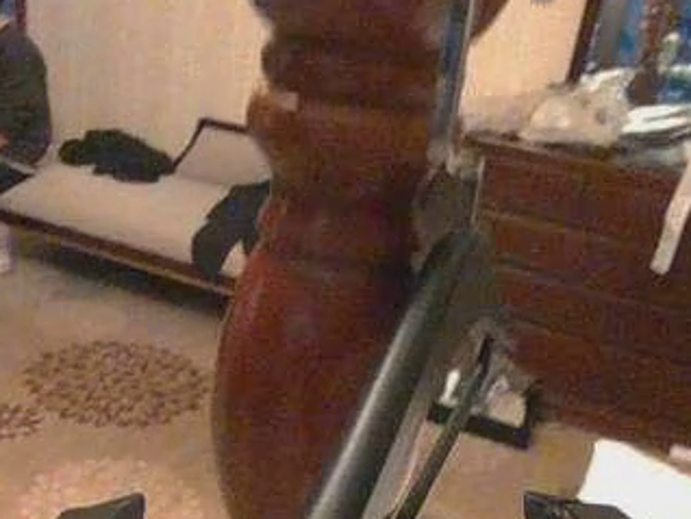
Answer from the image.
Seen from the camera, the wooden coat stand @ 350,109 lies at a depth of 11 in.
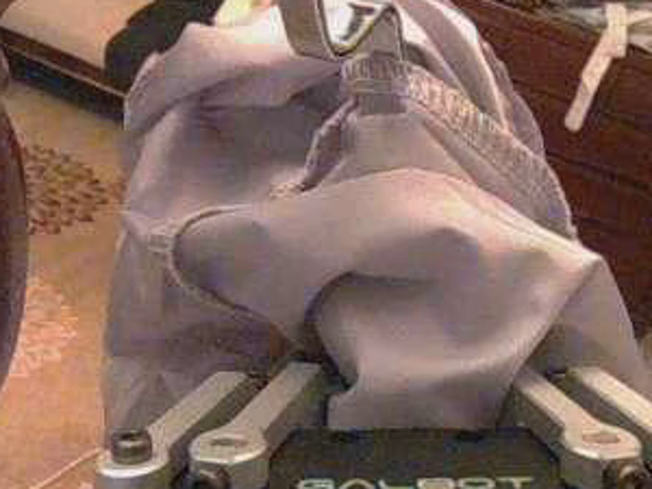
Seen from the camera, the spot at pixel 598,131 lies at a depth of 106 in.
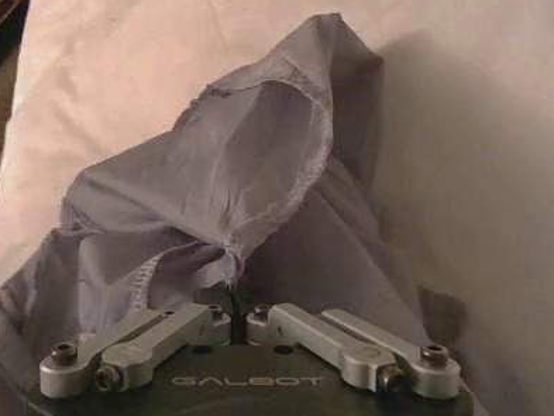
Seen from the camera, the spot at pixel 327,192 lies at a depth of 12 in.
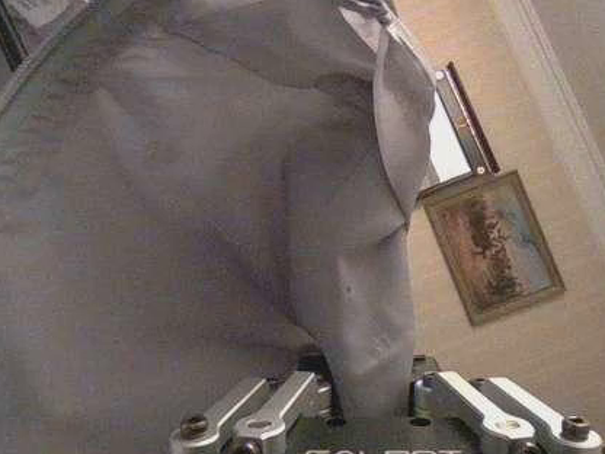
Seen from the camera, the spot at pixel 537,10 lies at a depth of 140 in.
